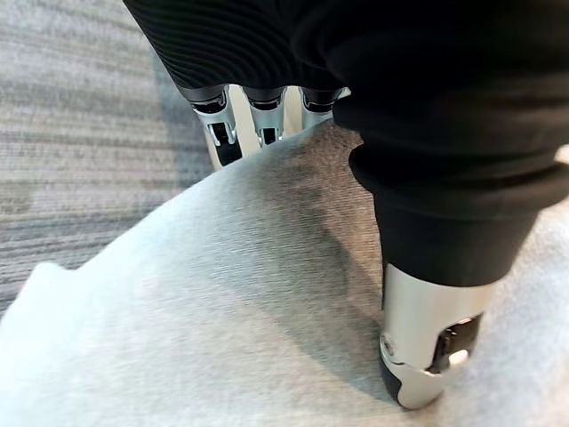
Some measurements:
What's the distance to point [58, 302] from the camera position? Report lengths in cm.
15.3cm

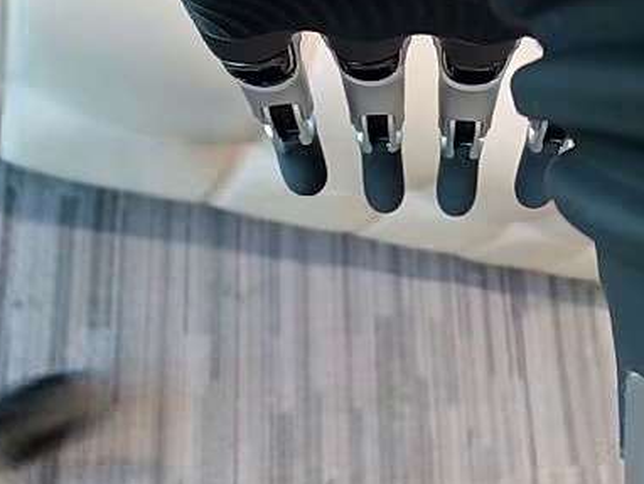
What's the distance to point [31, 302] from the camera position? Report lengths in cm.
62.7cm

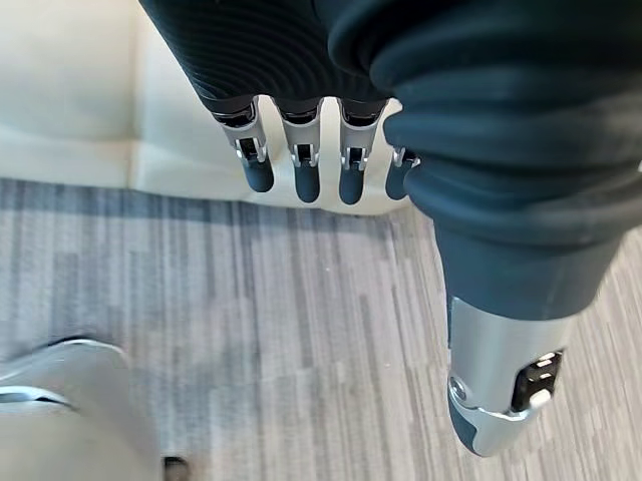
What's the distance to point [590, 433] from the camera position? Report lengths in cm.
138.6cm

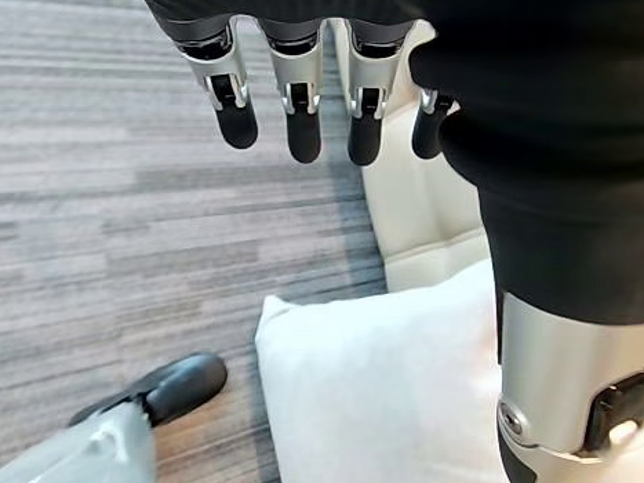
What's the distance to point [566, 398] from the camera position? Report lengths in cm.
6.6cm

